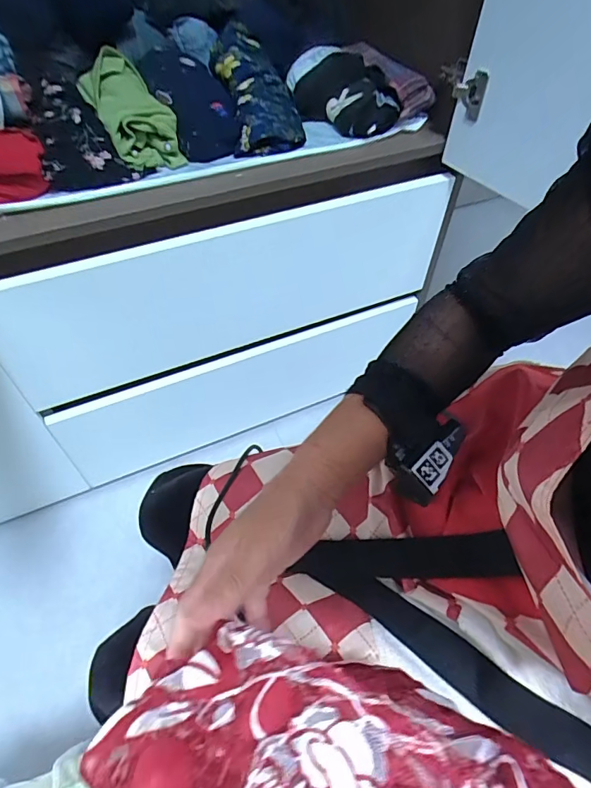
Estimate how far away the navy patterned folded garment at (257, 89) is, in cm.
70.2
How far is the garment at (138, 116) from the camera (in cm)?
65.6
